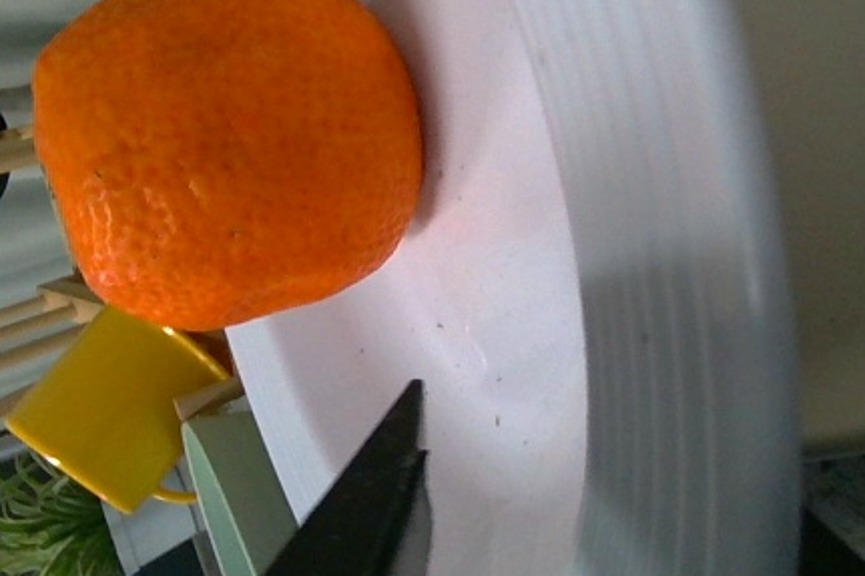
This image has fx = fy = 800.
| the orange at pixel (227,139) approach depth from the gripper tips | 4.5cm. |
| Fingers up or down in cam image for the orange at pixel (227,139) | Up. |
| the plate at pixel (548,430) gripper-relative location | 1.0cm to the right, 4.0cm down, 3.5cm forward. |
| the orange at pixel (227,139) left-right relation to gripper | Left. |
